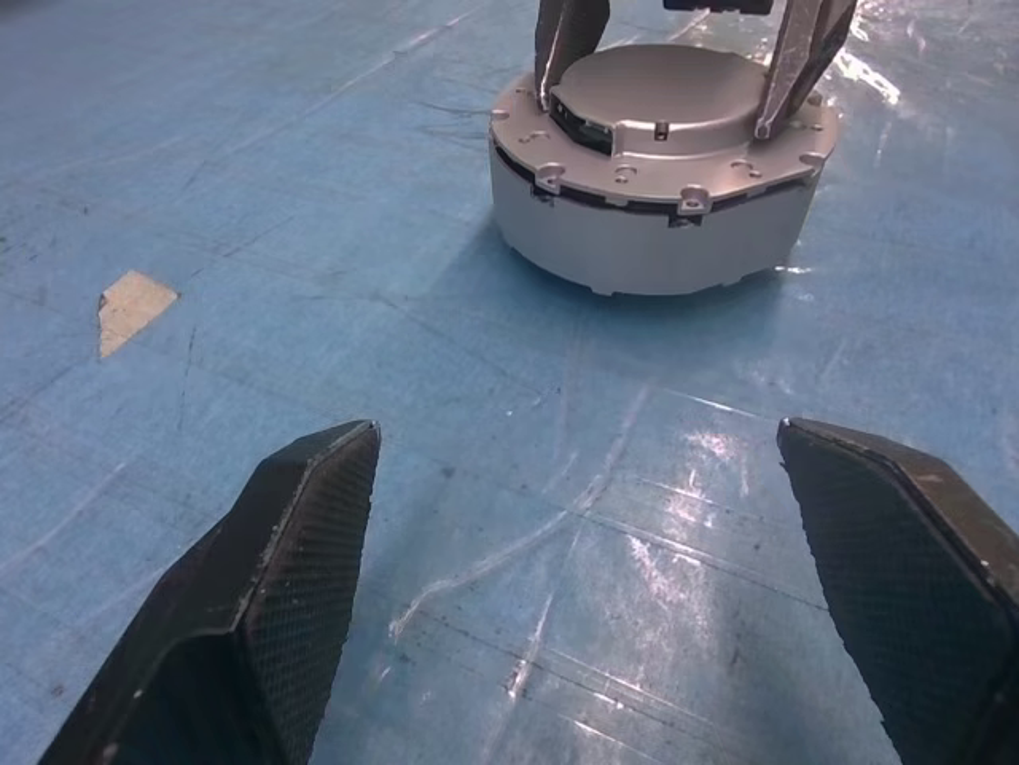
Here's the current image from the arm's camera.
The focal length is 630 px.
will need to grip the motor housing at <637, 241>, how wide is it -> approximately 8.3 centimeters
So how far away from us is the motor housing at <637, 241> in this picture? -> approximately 15.3 centimeters
